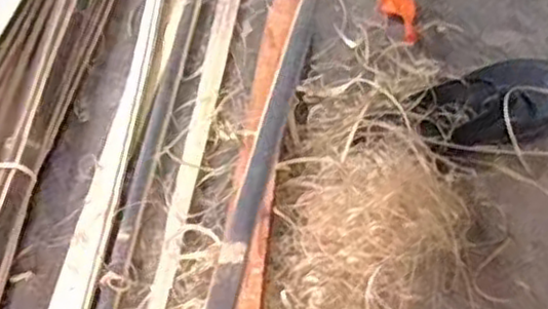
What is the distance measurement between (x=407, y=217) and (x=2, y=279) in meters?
0.448

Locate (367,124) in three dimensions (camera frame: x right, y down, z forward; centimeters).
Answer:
(11.6, -3.6, 93.9)

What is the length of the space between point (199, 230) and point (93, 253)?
0.410ft

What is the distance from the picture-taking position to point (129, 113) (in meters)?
1.028

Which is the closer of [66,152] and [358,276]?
[358,276]

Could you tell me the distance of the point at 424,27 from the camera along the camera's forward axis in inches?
43.10

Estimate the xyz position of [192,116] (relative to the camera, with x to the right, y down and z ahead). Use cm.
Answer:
(-10.5, -4.9, 101.3)

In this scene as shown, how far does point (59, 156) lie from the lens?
3.285 ft

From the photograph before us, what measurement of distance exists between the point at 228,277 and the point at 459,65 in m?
0.646

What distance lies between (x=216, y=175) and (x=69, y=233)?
18.7 centimetres

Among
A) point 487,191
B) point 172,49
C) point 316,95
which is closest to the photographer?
point 487,191

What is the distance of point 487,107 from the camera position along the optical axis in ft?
3.023

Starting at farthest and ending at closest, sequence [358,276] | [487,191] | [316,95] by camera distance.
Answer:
[316,95] → [487,191] → [358,276]

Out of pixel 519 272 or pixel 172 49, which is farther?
pixel 172 49

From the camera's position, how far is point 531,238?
84.3 centimetres

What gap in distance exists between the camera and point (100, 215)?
924 millimetres

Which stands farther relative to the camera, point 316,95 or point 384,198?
point 316,95

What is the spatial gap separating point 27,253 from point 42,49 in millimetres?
286

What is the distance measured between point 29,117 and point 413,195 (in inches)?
19.01

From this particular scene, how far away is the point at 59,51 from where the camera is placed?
105.9cm

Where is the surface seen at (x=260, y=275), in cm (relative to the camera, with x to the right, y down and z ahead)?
(-1.4, 12.5, 79.0)

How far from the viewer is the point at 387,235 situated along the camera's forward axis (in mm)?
806

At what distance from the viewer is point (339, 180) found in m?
0.871
